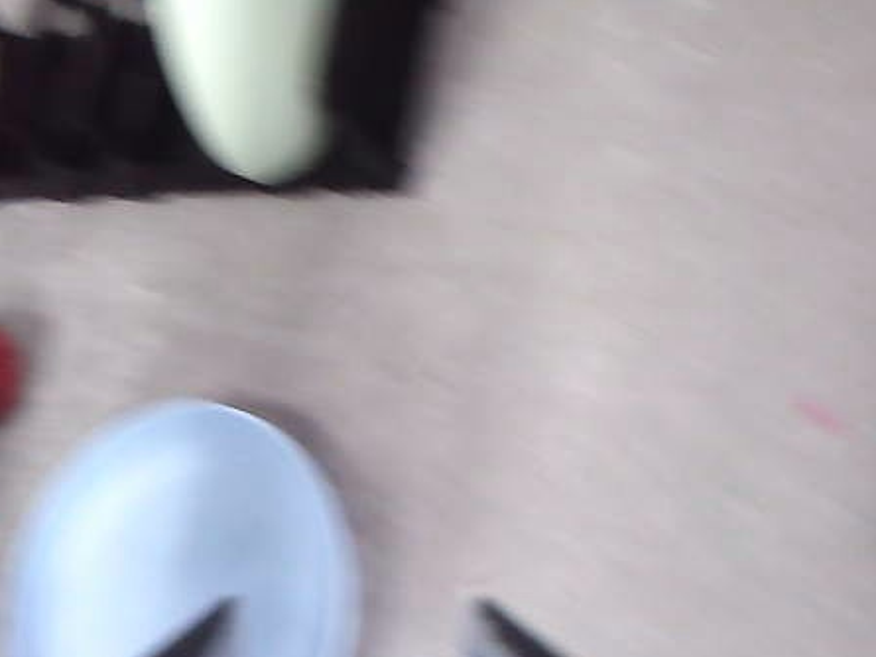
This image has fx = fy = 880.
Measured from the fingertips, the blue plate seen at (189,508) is three hundred forty-two millimetres away.
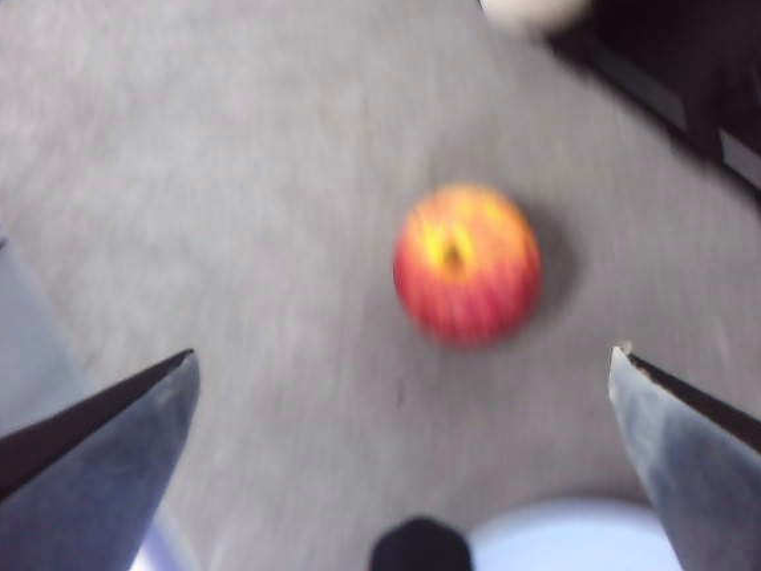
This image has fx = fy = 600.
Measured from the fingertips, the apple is one hundred forty-six millimetres away.
